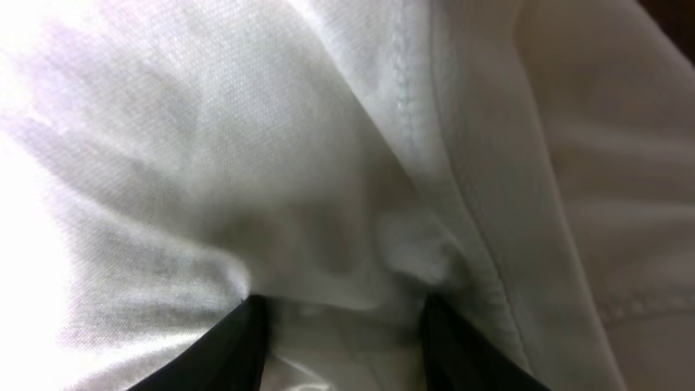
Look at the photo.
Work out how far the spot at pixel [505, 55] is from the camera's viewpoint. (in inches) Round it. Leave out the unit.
3

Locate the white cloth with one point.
[359, 163]

